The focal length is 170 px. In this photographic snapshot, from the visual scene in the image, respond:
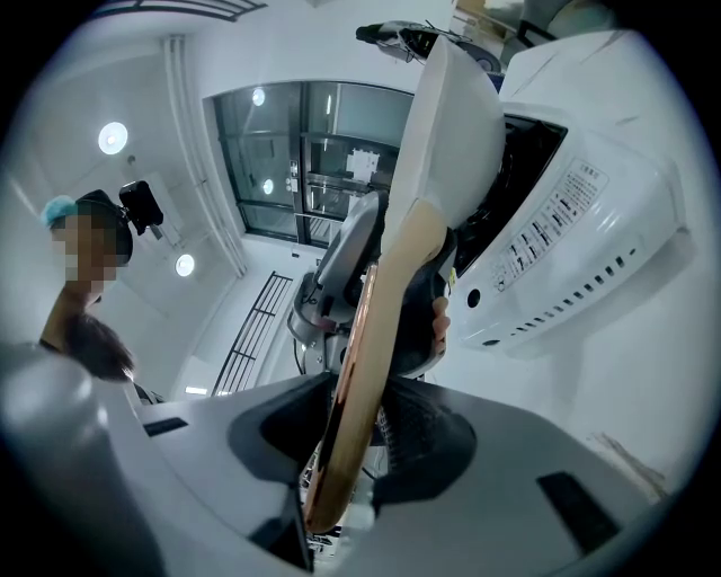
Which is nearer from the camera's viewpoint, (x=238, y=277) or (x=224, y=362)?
(x=224, y=362)

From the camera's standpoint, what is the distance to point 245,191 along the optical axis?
320.2cm

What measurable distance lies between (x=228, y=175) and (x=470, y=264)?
4710 millimetres

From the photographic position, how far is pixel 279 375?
134.34 inches

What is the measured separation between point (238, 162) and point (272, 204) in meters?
1.194

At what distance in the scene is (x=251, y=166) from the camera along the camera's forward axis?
269.9 centimetres

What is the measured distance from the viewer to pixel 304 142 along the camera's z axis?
2.234 m

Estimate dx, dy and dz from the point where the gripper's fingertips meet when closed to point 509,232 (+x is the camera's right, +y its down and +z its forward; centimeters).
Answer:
(15.7, -11.1, 2.2)

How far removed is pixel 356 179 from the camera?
8.777 feet

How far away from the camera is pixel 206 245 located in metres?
3.717

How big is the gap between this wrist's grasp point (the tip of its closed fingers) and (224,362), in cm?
471.6

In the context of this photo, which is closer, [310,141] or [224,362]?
[310,141]

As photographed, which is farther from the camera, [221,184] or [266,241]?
[266,241]

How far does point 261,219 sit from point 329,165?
2.377m

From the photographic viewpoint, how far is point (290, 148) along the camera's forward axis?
7.517 ft

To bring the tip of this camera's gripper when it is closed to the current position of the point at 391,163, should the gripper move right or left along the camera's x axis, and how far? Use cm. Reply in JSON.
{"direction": "right", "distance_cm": 56.4}

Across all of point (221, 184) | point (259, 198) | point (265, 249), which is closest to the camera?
point (221, 184)

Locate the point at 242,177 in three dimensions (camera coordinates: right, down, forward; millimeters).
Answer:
(-2511, -2531, 2919)

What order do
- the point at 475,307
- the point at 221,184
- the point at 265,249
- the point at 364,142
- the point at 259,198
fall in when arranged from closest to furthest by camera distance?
the point at 475,307, the point at 364,142, the point at 221,184, the point at 259,198, the point at 265,249

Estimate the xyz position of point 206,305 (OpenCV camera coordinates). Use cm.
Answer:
(-415.8, 38.0, 381.9)

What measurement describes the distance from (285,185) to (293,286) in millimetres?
2577

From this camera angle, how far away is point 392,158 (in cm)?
225.2

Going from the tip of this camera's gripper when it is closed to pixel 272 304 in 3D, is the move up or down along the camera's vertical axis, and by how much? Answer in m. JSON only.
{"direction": "down", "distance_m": 0.288}

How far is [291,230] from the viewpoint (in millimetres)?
4006

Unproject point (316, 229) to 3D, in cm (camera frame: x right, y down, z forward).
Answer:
(-96.5, -148.9, 383.2)

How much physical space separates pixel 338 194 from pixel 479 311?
3411 mm

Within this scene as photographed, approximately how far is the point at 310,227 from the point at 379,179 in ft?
6.358
